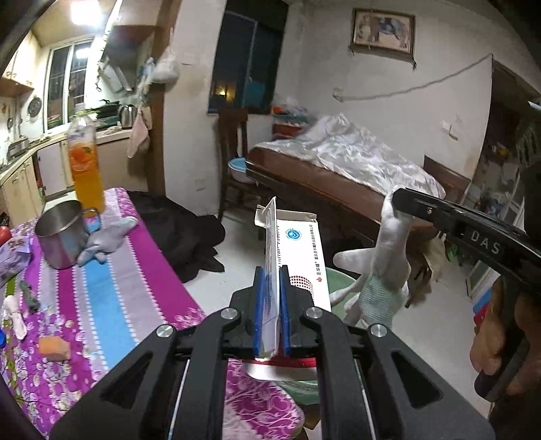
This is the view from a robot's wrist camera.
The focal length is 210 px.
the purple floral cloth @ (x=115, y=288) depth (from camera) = 26.5 cm
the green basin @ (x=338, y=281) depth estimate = 39.6 cm
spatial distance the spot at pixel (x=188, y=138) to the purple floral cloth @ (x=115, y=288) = 133.4 cm
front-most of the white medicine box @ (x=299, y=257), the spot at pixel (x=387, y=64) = The white medicine box @ (x=299, y=257)
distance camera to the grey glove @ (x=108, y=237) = 31.7 cm
